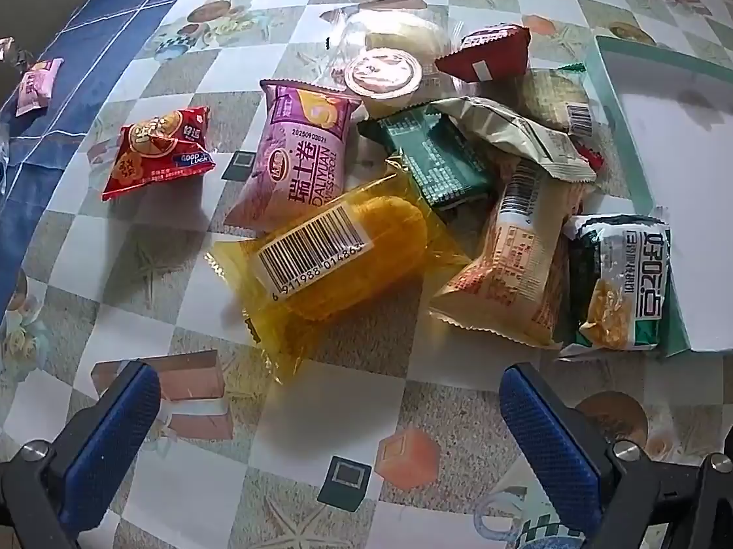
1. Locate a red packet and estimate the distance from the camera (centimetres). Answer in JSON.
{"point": [155, 151], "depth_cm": 23.0}
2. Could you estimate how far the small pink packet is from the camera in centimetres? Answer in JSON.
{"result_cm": 35.4}
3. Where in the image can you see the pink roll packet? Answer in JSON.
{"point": [293, 154]}
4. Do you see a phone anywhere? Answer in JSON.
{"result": false}
